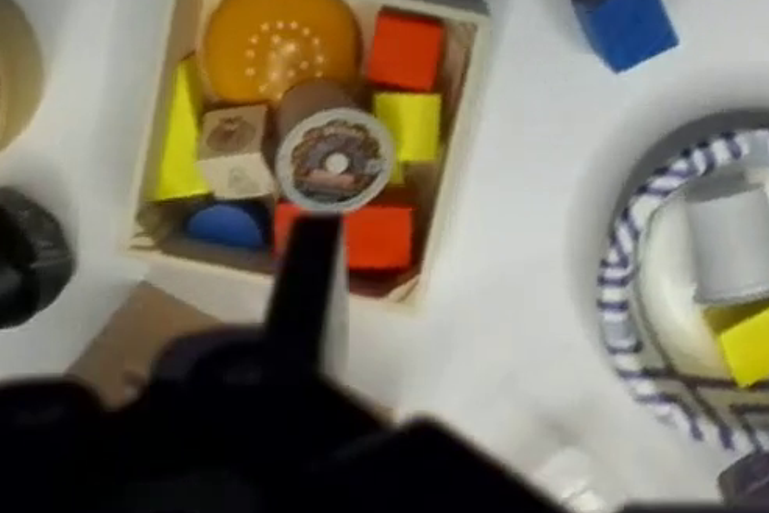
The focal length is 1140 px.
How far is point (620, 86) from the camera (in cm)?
53.3
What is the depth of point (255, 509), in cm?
10.7
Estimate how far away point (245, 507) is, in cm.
11.2
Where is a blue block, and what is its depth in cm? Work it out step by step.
Pixel: (621, 16)
Edge pixels: (587, 35), (660, 0)
Apparent size = sqrt((660 - 587)**2 + (35 - 0)**2) = 81 px
True size ~ 3.2 cm
Depth = focal length * true size / apparent size = 1140 * 3.2 / 81 = 45.0 cm
